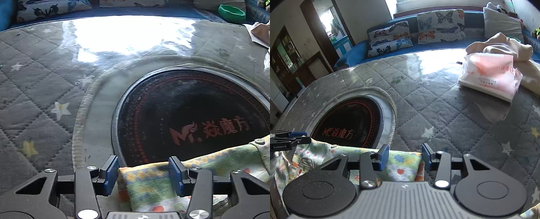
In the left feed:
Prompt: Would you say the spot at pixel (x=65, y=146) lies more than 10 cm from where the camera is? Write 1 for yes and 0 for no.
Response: 1

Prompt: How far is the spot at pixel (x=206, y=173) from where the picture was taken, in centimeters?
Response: 9.3 cm.

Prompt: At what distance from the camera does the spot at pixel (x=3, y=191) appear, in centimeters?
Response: 14.2 cm.

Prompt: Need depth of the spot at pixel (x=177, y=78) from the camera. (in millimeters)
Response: 276 mm.

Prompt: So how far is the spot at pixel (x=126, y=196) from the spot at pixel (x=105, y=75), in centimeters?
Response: 17.2 cm.

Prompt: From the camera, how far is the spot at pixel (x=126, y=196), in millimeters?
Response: 149 mm.

